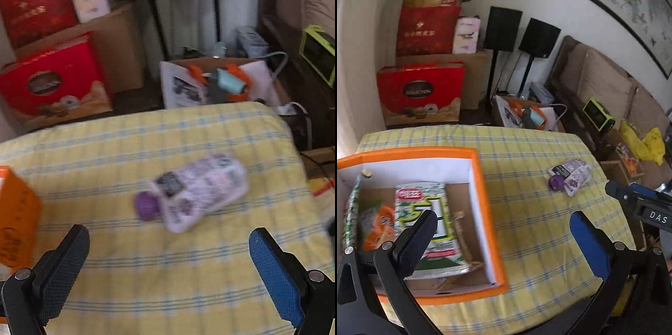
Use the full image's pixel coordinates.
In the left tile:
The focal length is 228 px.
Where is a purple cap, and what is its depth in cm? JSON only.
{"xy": [146, 206], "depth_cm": 22.0}
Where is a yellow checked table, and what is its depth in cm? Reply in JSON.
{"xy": [138, 290], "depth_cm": 19.4}
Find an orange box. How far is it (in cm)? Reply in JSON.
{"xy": [16, 216], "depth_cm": 21.3}
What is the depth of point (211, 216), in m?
0.233
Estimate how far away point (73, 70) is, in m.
0.528
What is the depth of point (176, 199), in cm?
23.4
